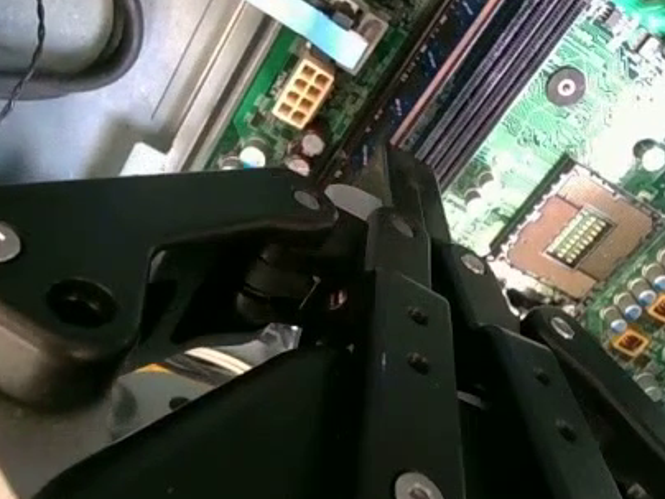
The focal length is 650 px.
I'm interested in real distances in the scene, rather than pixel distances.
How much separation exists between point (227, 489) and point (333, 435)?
0.02m

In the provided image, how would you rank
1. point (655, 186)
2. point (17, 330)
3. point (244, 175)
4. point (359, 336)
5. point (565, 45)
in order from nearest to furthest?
point (17, 330), point (359, 336), point (244, 175), point (565, 45), point (655, 186)

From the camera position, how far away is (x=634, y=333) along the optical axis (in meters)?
0.23

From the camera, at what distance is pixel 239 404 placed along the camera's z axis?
7.6 cm

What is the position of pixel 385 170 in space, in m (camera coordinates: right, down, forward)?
(0.012, -0.018, 0.144)

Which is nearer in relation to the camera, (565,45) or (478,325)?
(478,325)

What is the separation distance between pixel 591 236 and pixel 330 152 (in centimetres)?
9.5

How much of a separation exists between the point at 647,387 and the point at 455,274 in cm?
17.7

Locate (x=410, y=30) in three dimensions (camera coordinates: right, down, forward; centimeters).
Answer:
(2.2, -6.2, 17.9)

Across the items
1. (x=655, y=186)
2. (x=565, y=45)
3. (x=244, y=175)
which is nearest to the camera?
(x=244, y=175)

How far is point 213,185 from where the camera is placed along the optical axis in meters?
0.10

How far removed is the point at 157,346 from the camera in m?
0.10

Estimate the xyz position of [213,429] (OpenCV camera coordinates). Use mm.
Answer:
(-12, 19, 71)

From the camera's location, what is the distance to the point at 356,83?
0.19m

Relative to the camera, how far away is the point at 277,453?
7.2 cm

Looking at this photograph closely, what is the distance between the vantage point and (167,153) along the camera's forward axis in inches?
8.29

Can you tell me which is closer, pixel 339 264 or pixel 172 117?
pixel 339 264

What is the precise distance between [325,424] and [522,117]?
14.4 cm

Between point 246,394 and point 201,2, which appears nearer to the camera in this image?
point 246,394

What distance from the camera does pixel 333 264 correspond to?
11.1 cm

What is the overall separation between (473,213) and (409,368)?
13.9 centimetres

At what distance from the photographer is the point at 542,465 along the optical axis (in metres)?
0.07

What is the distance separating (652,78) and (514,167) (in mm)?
49
